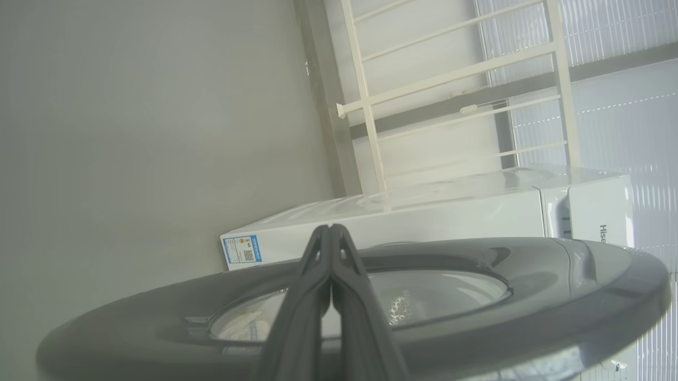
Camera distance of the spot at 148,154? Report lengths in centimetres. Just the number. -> 56.3
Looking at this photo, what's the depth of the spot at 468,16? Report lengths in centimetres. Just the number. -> 91.2
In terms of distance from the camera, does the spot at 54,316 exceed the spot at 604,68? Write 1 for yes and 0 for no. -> 0
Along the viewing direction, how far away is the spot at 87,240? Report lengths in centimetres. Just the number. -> 44.4
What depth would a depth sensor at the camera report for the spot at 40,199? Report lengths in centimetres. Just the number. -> 39.2
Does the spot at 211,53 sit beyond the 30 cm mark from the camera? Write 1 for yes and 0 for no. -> 1
